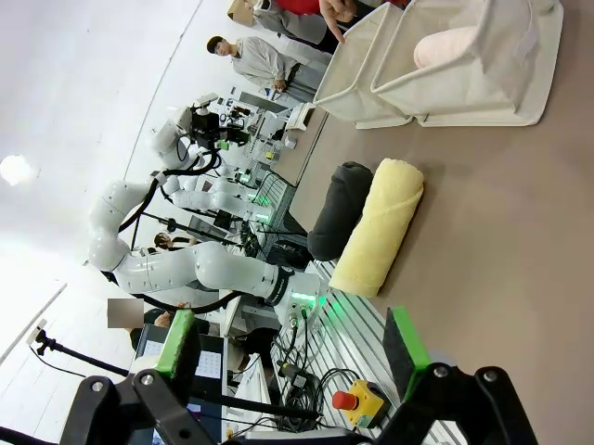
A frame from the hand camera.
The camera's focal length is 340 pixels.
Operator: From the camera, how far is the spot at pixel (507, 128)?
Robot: 36.4 centimeters or so.
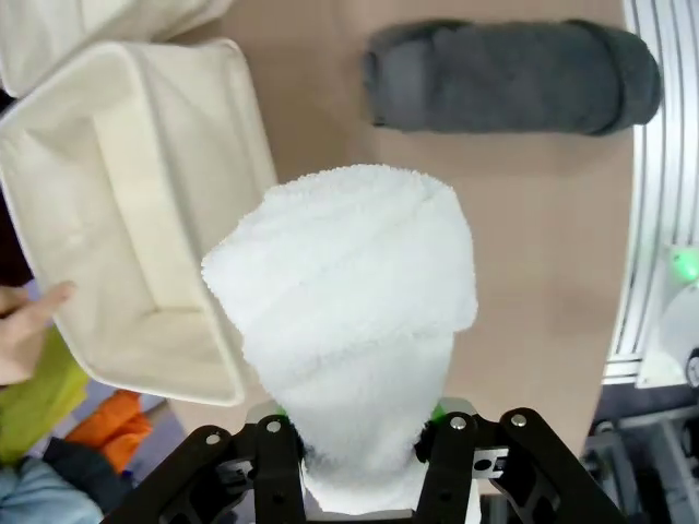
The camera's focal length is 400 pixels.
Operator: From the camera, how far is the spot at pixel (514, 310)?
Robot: 34.4 centimeters or so.
